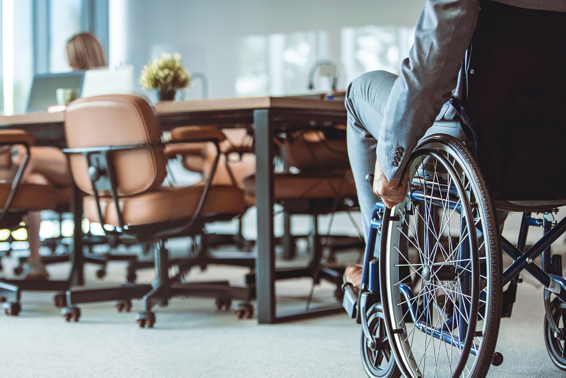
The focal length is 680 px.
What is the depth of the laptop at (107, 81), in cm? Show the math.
Opposite edges: (83, 83), (133, 79)
Physical size ≈ 26.4 cm
Size in pixels = √((133 − 83)² + (83 − 79)²) = 50 px
Depth = focal length × physical size ÷ size in pixels = 680 × 26.4 ÷ 50 = 359.0 cm
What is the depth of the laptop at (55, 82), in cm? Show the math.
Opposite edges: (27, 111), (84, 71)
Physical size ≈ 39.5 cm
Size in pixels = √((84 − 27)² + (111 − 71)²) = 70 px
Depth = focal length × physical size ÷ size in pixels = 680 × 39.5 ÷ 70 = 383.7 cm
